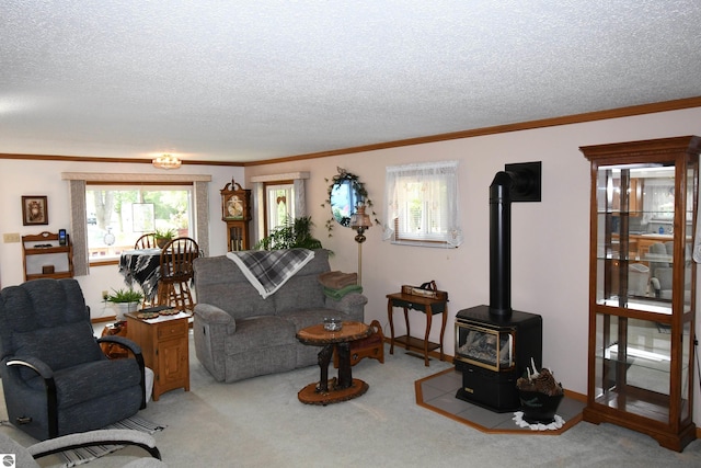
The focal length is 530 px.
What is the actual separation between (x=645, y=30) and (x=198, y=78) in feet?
6.76

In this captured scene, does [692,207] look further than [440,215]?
No

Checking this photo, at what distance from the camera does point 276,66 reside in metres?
2.52

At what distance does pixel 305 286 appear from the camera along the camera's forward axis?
5.79 metres

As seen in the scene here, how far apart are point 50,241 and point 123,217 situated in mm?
1081

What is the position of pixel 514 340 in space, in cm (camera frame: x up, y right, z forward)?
(-81, 125, 401)

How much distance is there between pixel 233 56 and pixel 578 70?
172 cm

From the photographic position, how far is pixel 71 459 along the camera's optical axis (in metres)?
3.34

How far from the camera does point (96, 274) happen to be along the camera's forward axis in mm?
7367

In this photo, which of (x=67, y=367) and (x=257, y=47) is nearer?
(x=257, y=47)

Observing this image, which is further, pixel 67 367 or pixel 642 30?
pixel 67 367

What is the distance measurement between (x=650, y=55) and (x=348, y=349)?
3.09 m

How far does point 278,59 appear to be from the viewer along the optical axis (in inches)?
94.7

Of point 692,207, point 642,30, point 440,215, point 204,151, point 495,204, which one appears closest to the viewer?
point 642,30

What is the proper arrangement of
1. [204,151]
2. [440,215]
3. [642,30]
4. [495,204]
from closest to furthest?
[642,30] → [495,204] → [440,215] → [204,151]

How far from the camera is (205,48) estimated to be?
222 cm

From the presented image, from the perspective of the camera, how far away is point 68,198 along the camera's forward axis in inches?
279

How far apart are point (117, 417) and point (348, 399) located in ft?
5.76

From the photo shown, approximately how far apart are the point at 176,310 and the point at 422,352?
2.49 m

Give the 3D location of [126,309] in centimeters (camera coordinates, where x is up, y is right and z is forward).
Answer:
(-74, -219, 515)

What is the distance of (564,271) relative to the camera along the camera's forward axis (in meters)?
4.32

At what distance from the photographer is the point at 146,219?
8.02m

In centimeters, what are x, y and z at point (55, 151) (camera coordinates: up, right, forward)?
(100, -360, 642)
